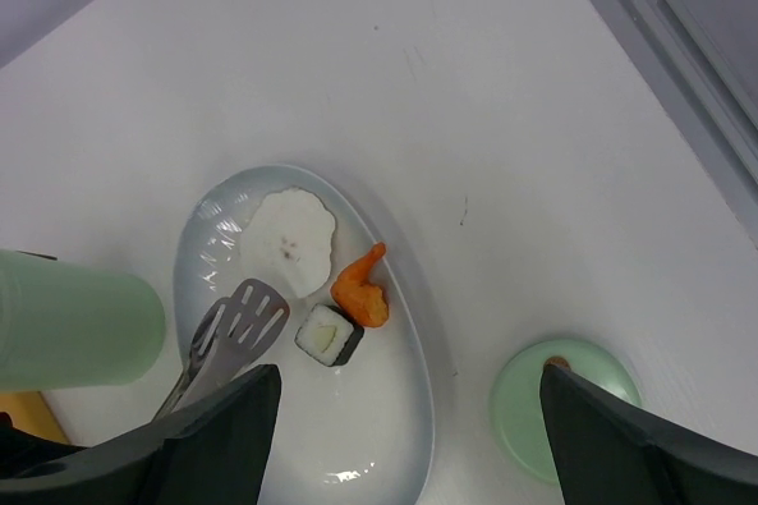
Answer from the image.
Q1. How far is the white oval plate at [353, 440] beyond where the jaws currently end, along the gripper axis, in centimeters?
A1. About 10.1cm.

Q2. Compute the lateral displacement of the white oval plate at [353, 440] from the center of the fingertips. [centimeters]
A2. Just about 4.7cm to the left.

